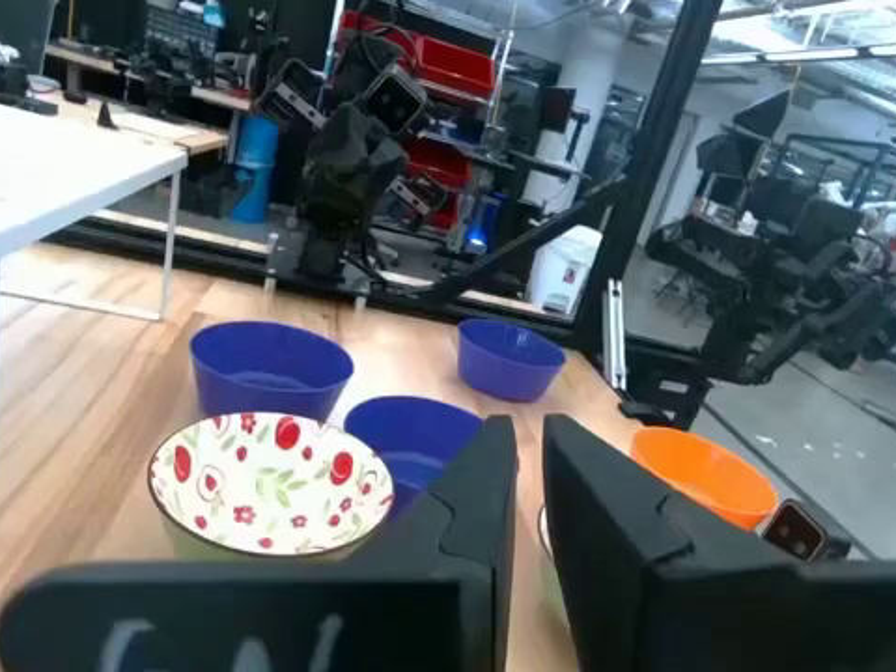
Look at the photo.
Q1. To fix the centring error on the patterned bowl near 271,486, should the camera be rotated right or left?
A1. left

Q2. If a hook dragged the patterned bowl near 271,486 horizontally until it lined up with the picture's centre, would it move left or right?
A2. right

